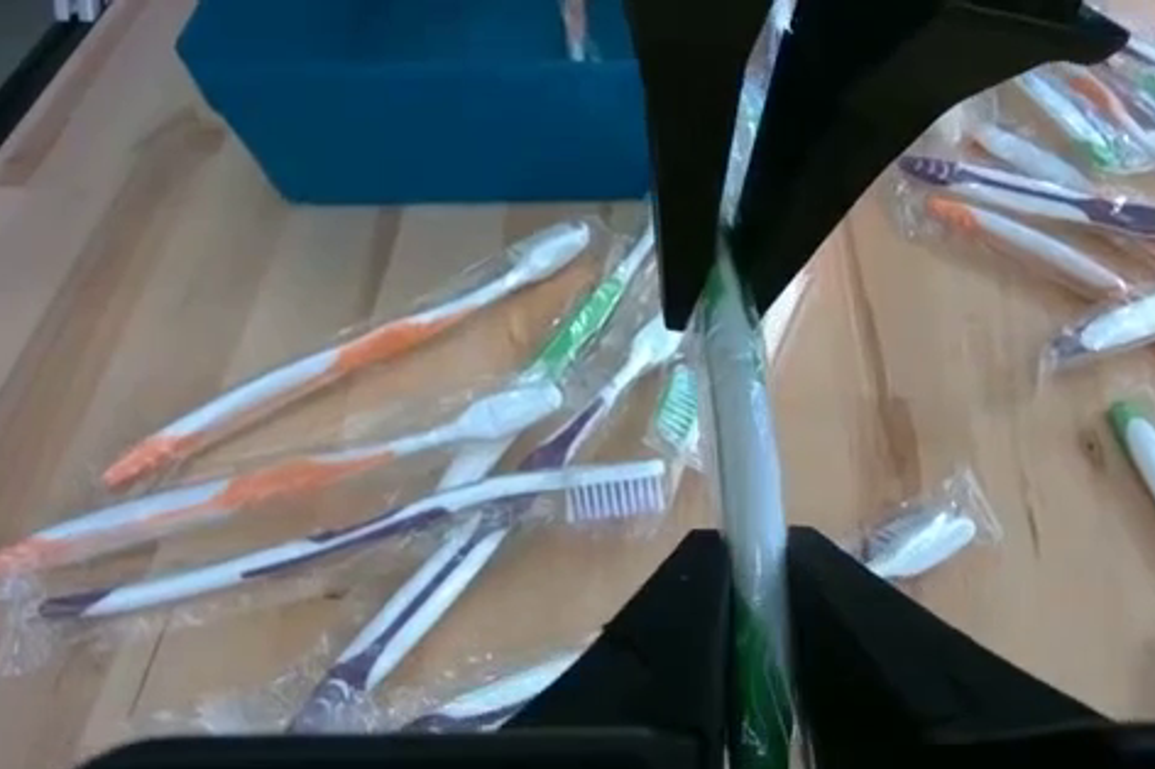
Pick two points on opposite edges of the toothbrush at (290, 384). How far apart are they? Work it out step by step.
True size: about 18.7 cm
Endpoints: (103, 481), (589, 231)
Size in the image = sqrt((589 - 103)^2 + (481 - 231)^2) = 547 px
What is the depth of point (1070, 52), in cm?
10.3
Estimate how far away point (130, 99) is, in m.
0.371
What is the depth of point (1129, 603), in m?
0.238
